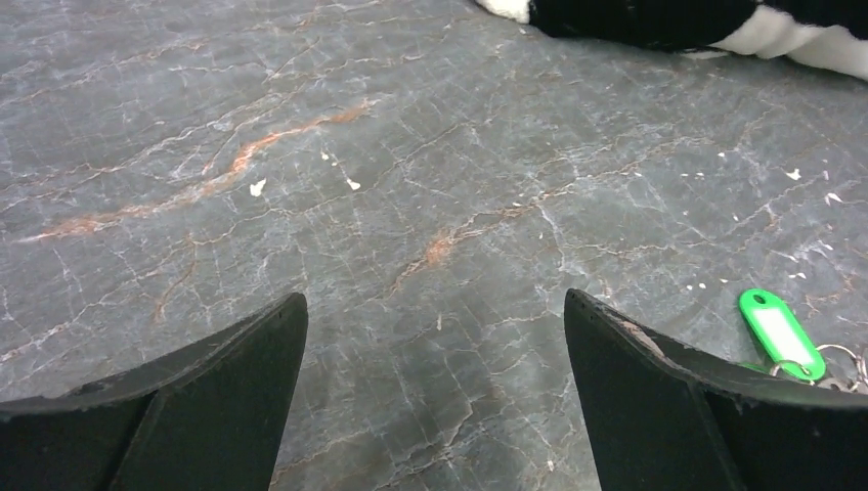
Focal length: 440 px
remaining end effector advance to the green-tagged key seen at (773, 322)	0.022 metres
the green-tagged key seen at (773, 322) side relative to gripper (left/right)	right
